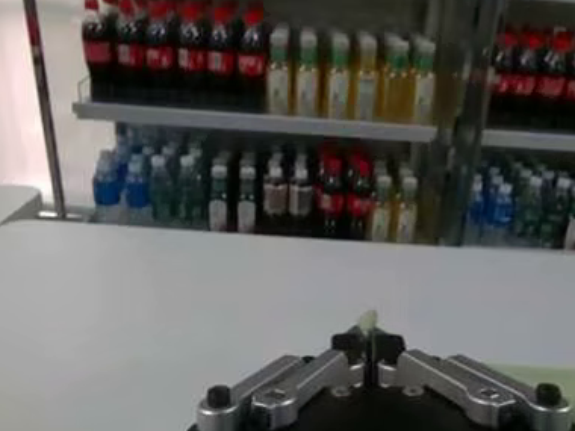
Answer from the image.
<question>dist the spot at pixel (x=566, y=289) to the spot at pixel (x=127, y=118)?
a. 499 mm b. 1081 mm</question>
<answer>b</answer>
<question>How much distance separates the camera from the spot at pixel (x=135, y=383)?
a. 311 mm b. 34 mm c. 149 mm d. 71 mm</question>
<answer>a</answer>
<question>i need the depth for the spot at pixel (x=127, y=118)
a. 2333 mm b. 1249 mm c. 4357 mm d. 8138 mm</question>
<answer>b</answer>
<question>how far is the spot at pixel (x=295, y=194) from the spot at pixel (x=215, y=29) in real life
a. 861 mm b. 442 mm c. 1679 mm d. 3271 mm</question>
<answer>b</answer>
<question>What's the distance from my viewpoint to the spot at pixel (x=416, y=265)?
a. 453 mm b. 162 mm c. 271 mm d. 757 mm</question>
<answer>a</answer>
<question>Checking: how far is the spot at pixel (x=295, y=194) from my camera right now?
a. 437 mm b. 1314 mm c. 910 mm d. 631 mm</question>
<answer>b</answer>
